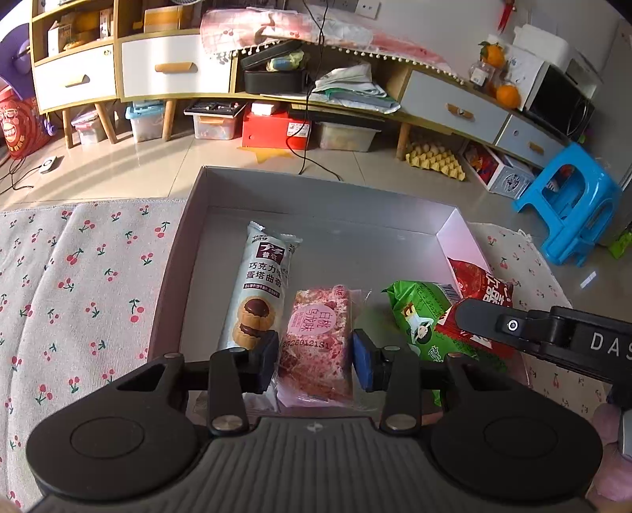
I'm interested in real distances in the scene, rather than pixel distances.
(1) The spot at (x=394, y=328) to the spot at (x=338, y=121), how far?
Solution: About 85 centimeters.
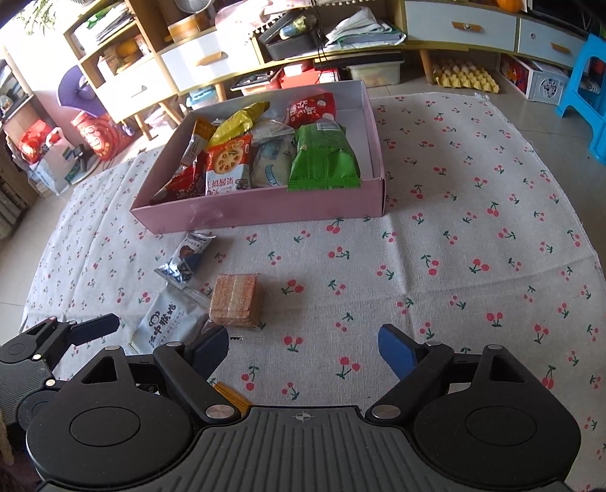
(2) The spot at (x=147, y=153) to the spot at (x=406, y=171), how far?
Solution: About 41 centimeters.
